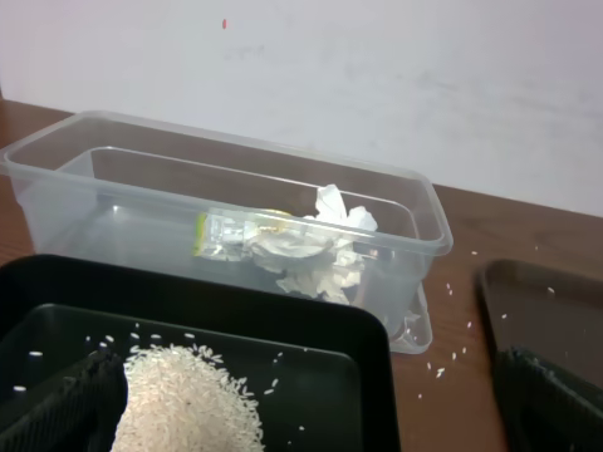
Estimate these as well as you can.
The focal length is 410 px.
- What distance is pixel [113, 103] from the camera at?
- 61.3 cm
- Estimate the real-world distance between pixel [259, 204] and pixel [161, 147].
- 10.5 cm
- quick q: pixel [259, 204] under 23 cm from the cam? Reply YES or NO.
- NO
